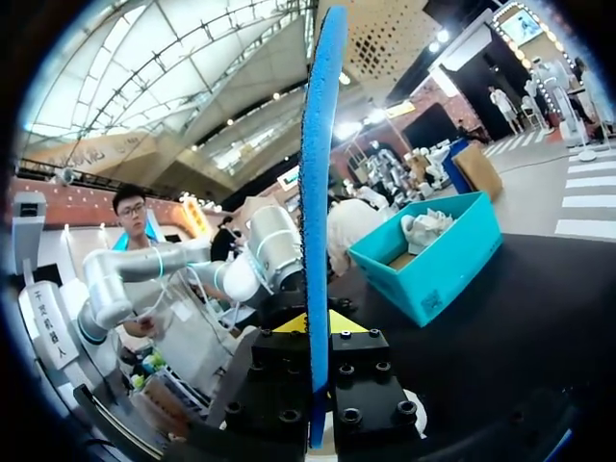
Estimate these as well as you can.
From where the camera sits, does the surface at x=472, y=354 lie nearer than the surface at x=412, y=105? Yes
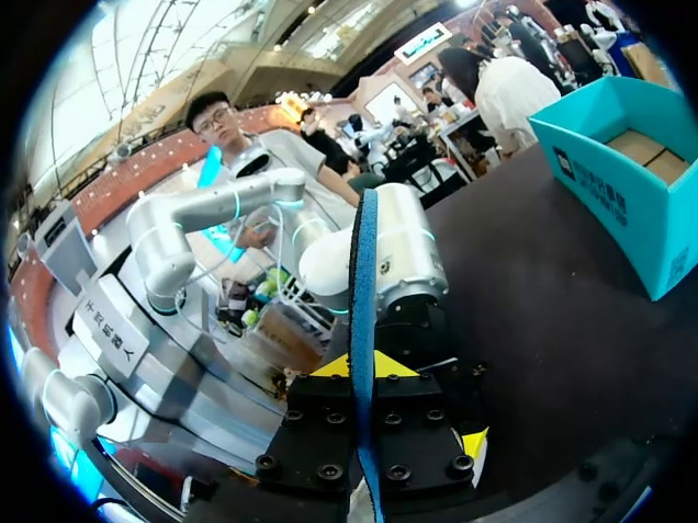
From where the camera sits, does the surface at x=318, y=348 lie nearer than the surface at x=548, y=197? No
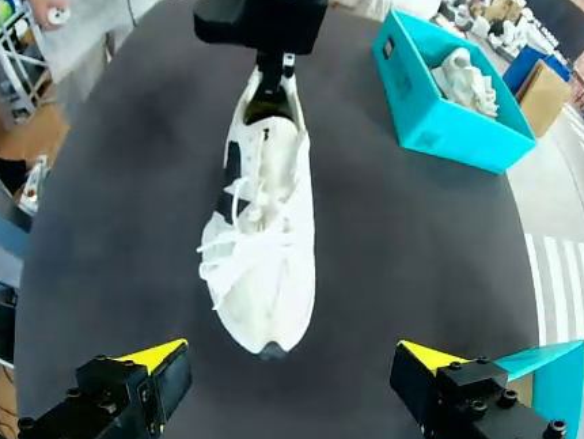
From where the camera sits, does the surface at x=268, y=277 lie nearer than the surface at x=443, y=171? Yes
